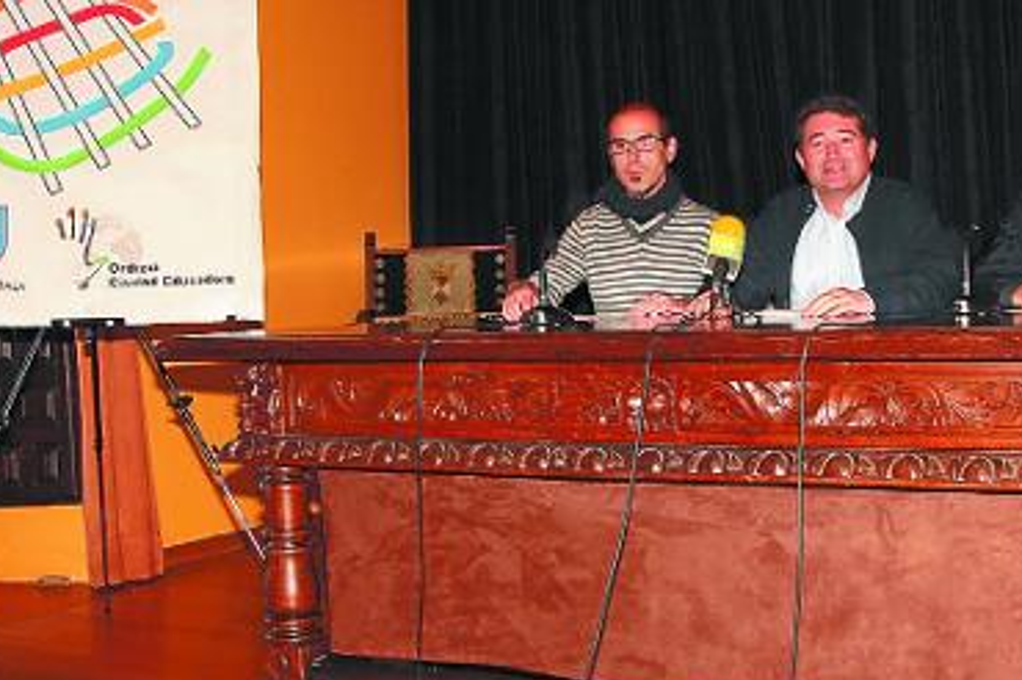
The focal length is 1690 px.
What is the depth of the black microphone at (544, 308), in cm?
314.0
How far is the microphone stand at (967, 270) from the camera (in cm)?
281.1
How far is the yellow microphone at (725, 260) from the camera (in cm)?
277.1
